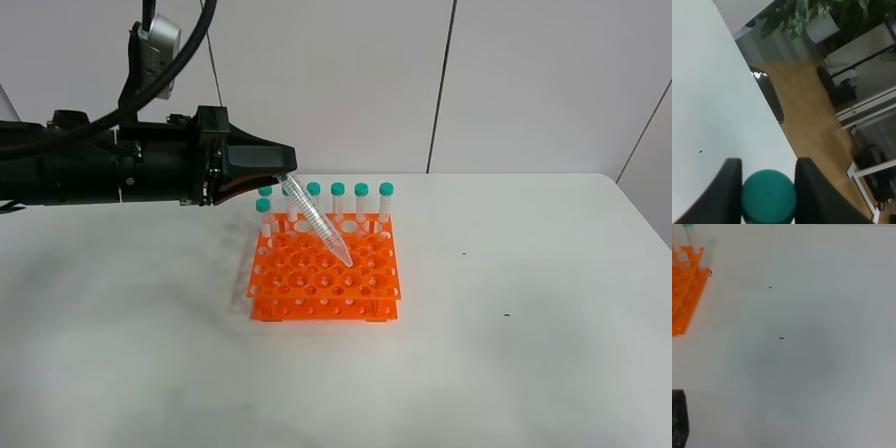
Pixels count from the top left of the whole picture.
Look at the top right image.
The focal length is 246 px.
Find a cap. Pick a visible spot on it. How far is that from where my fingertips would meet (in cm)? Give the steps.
Where the fingertips would meet: pixel (767, 176), depth ≈ 11.7 cm
Cap: pixel (767, 196), depth ≈ 8.5 cm
Ahead = object depth - fingertip depth = 8.5 - 11.7 = -3.2 cm
Right of the fingertips ≈ -0.2 cm
Down from the fingertips ≈ -0.4 cm
Distance = √(ahead² + right² + down²) = √((-3.2)² + (-0.2)² + (-0.4)²) = 3.2 cm
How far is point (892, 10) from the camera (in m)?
2.887
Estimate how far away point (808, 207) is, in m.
0.074
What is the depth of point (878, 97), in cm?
300.1
